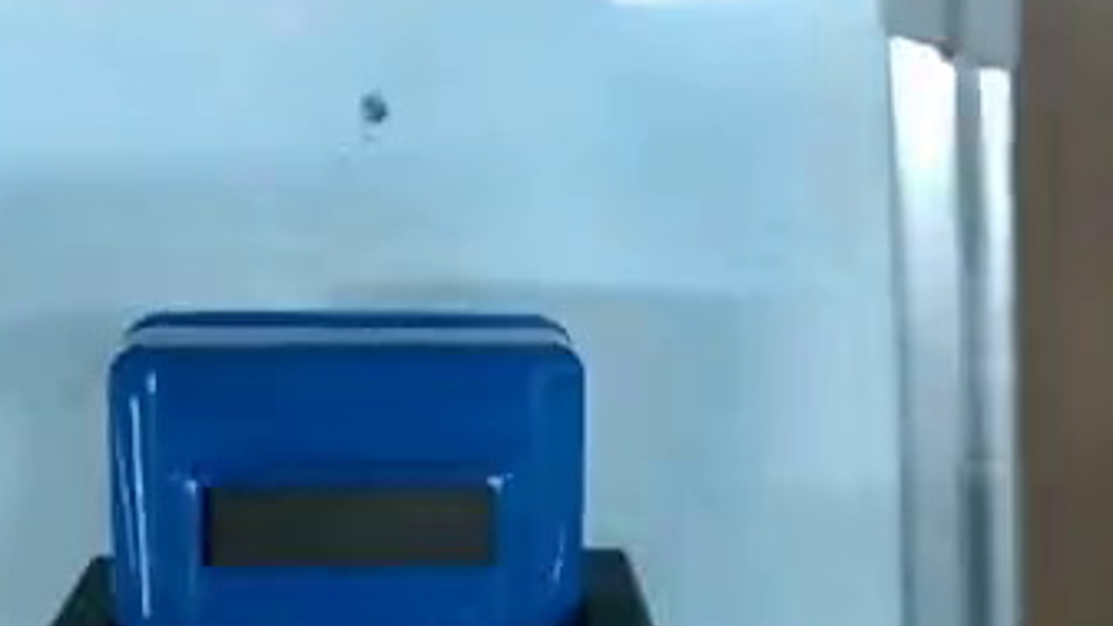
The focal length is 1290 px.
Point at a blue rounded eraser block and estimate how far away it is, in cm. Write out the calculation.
Position in the image: (349, 505)
Endpoints: (117, 624), (574, 624)
Apparent size = 574 − 117 = 457 px
True size ≈ 4.8 cm
Depth = focal length × true size / apparent size = 1290 × 4.8 / 457 = 13.5 cm
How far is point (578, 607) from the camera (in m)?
0.131
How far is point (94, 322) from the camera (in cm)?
19.2
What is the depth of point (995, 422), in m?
0.190
